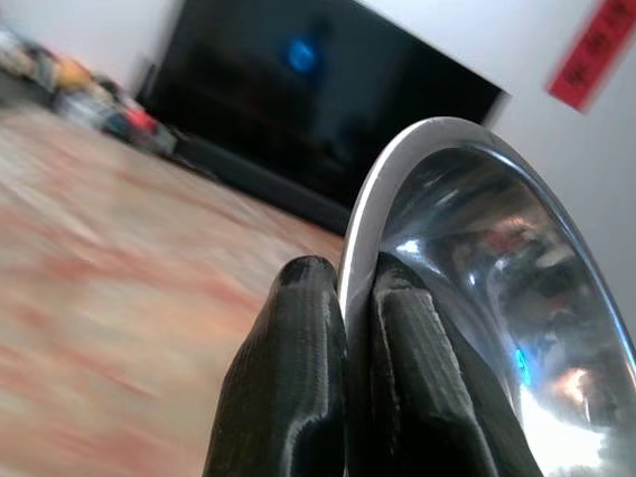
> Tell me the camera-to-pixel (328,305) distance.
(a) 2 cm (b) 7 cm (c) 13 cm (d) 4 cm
b
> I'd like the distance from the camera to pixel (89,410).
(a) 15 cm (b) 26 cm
b
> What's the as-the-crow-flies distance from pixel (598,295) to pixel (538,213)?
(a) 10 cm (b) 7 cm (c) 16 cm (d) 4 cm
d
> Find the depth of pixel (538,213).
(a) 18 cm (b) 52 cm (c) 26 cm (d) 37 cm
a
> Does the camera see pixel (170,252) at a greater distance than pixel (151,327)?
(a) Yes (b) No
a
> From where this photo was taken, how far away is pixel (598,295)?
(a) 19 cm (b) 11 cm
a
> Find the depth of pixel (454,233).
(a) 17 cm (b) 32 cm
a
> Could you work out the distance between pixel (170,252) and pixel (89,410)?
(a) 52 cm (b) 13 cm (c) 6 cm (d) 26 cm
d
